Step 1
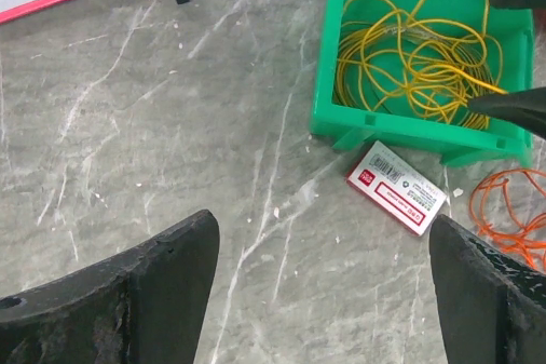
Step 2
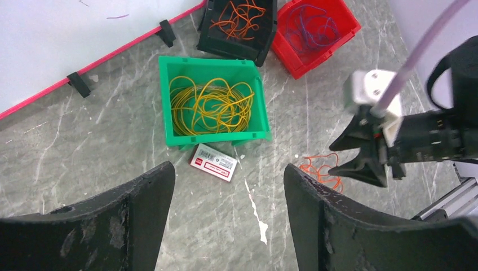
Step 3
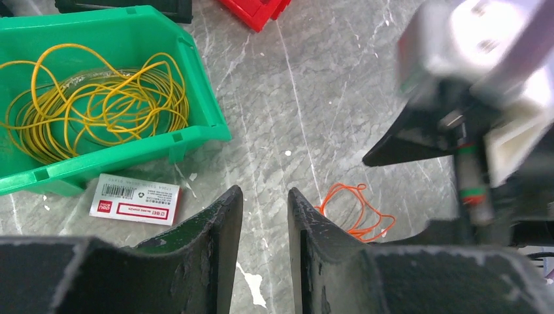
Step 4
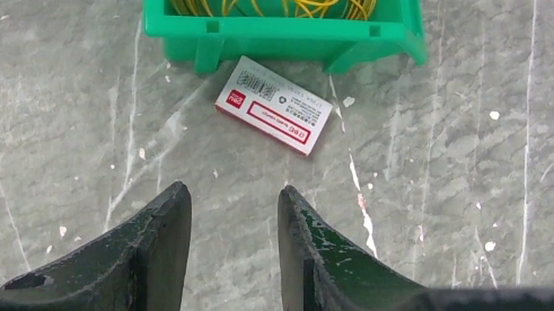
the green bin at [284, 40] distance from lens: 28.3 cm
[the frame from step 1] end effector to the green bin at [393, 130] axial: 11.6 cm
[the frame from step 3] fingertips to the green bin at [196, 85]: 16.4 cm
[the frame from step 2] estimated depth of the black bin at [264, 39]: 42.6 cm
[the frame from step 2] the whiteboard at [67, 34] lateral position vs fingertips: left: 21.1 cm
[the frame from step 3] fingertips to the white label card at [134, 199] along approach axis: 4.9 cm
